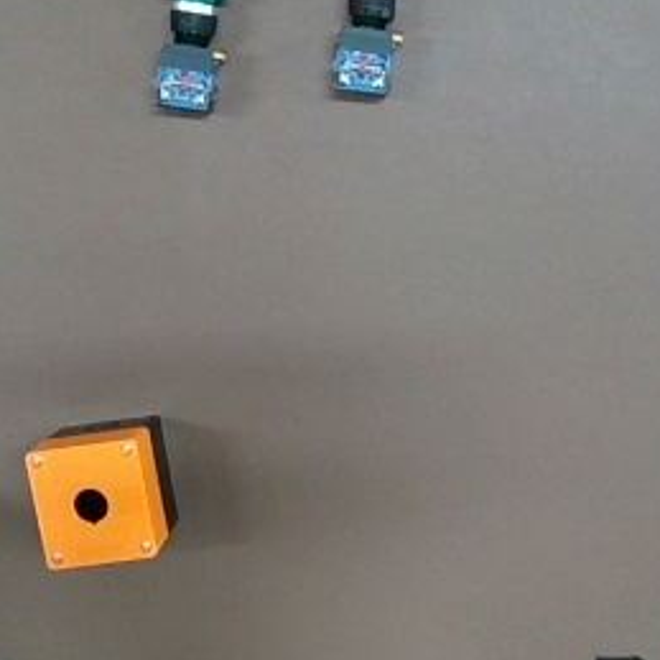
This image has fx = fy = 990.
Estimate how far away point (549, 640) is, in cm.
68.7
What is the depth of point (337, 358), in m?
0.660
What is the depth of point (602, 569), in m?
0.677
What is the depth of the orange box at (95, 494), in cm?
61.3
